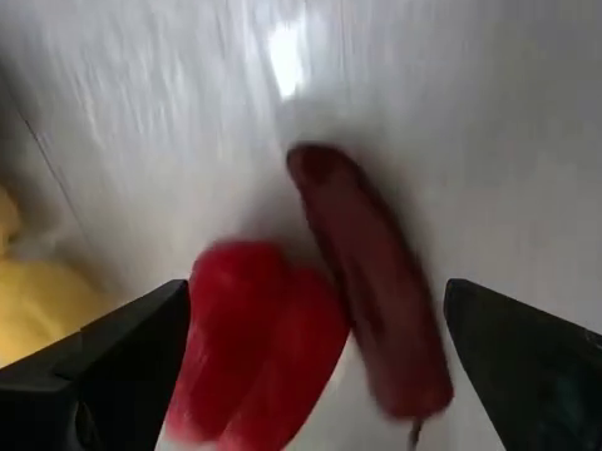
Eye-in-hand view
dist the red pepper seen at [251, 338] to point [501, 167]: 11.7 centimeters.
depth at point [424, 26]: 15.2 centimeters.
nearest to cam (point [512, 239]|the red pepper seen at [251, 338]): The red pepper seen at [251, 338].
depth reading for point [345, 320]: 15.5 centimeters.
point [173, 45] depth estimate: 17.1 centimeters.
point [285, 217]-point [501, 167] closer to camera: Point [501, 167].
